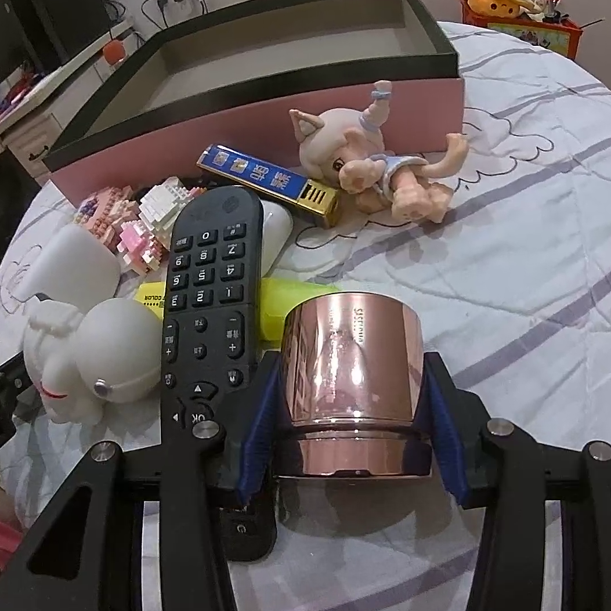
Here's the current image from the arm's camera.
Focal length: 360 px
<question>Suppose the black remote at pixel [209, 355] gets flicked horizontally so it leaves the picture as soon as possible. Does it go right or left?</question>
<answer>Left.</answer>
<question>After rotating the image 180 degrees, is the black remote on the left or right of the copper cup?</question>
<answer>Right.</answer>
